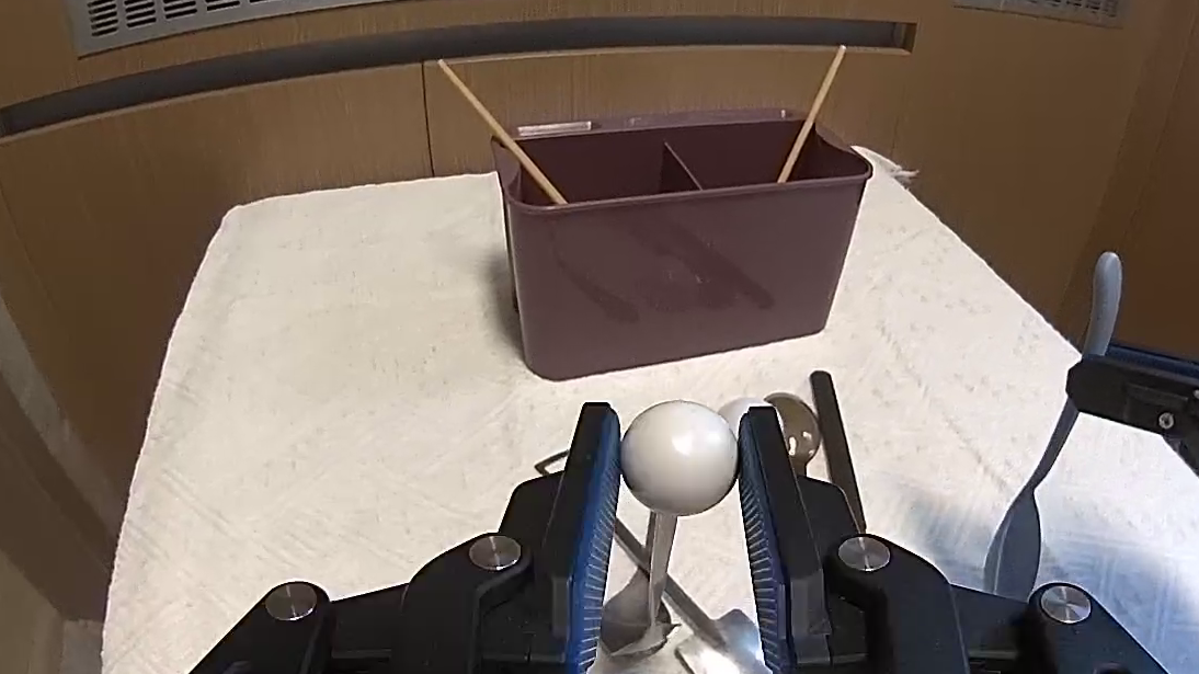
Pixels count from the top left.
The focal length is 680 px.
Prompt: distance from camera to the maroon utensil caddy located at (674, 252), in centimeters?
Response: 32.3

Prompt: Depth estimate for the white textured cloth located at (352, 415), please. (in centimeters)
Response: 30.6

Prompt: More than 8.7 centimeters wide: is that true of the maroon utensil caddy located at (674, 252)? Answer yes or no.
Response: yes

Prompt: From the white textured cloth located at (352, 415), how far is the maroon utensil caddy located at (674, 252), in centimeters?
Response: 18.4

